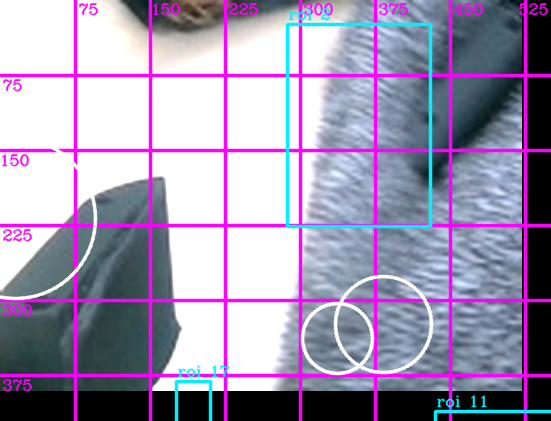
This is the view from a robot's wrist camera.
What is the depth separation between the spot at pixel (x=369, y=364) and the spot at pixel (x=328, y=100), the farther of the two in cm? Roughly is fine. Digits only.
4
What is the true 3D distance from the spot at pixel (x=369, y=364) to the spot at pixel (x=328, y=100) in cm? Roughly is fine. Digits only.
7
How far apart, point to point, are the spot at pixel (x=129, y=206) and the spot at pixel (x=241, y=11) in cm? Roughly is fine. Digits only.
11
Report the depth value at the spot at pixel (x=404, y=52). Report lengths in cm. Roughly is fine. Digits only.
16
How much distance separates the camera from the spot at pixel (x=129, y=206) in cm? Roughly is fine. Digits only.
9
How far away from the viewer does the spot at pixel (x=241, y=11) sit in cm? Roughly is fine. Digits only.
19
